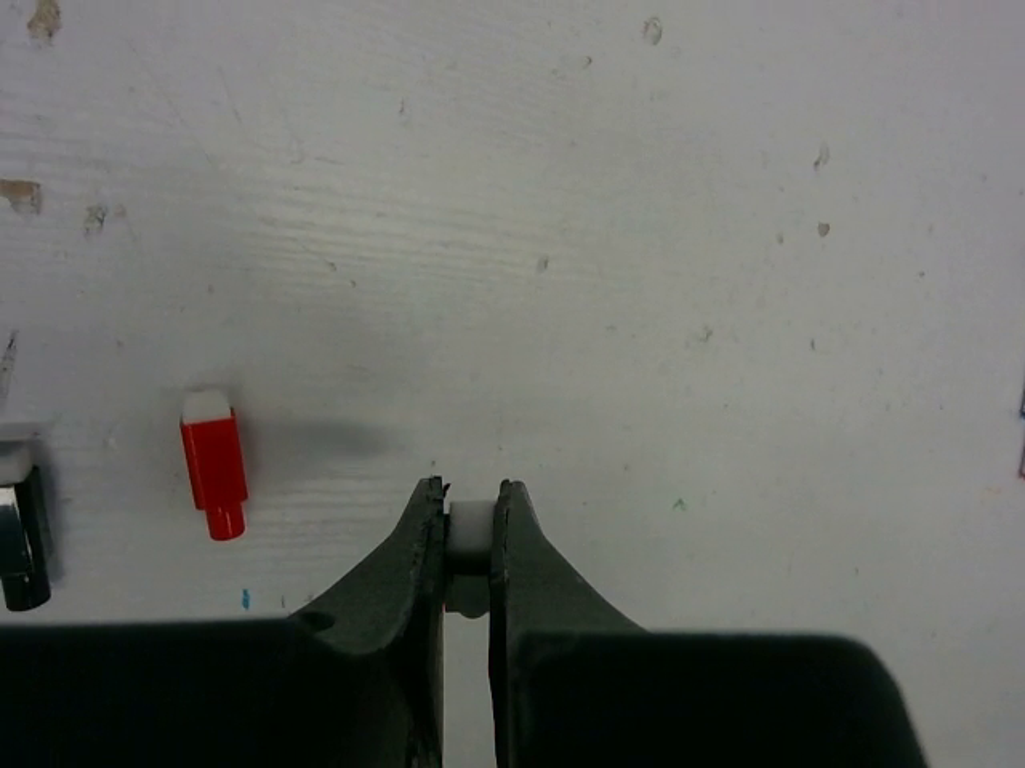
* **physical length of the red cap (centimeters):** 3.9
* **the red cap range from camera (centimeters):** 16.1
